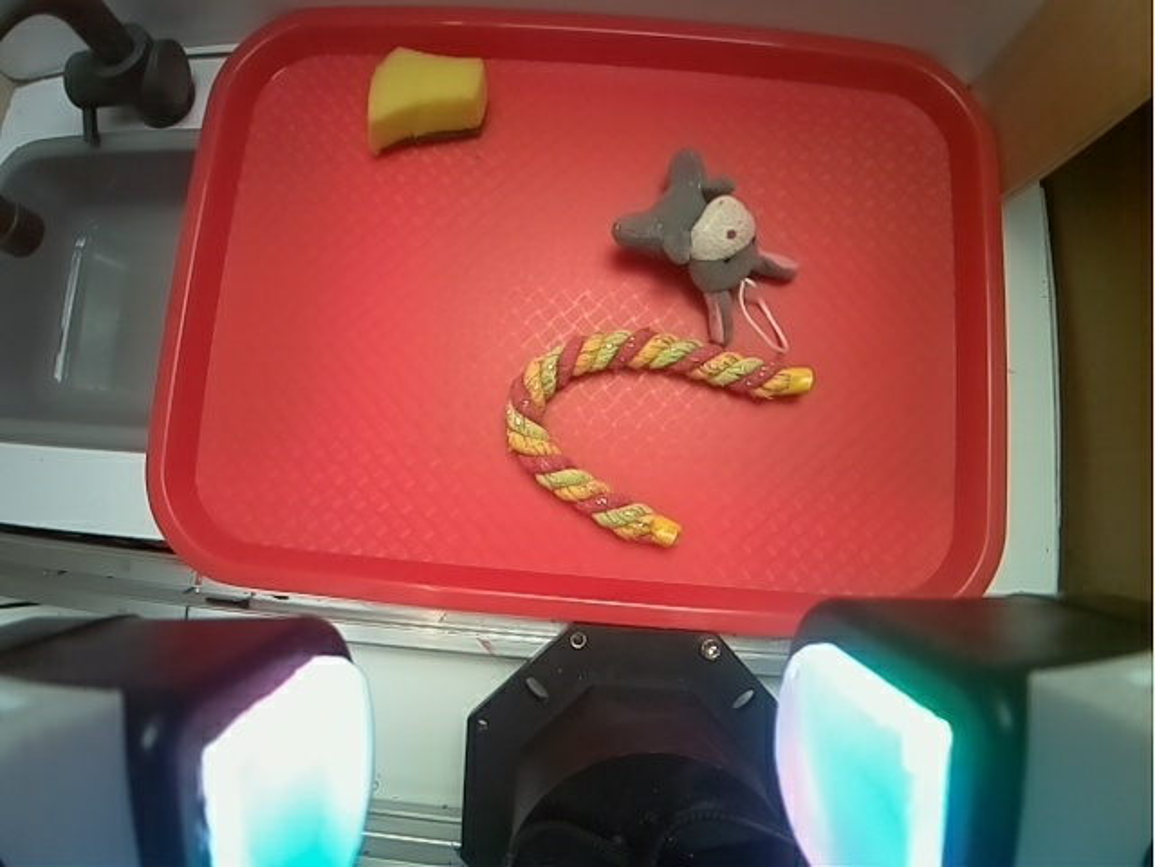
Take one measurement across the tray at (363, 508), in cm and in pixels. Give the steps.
Real size ≈ 42.2 cm
Opposite edges: (173, 287), (1001, 352)
Size in the image = sqrt((1001 - 173)^2 + (352 - 287)^2) = 831 px
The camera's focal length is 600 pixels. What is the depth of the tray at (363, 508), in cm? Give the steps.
Distance = focal length * real size / size in the image = 600 * 42.2 / 831 = 30.5 cm
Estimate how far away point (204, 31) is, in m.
0.331
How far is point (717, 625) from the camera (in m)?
0.273
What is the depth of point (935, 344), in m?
0.293
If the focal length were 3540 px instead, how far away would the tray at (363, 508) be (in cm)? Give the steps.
Distance = focal length * real size / size in the image = 3540 * 42.2 / 831 = 179.8 cm
